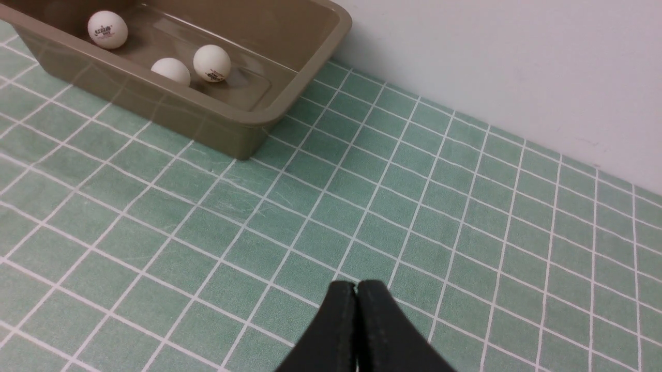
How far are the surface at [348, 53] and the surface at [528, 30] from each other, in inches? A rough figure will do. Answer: 9 inches
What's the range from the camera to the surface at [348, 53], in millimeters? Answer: 608 millimeters
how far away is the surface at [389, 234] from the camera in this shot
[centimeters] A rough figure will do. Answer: 46 centimeters
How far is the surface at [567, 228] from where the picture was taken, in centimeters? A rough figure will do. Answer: 52 centimeters
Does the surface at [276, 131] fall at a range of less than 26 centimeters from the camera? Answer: no
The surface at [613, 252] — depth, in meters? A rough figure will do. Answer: 0.51 meters
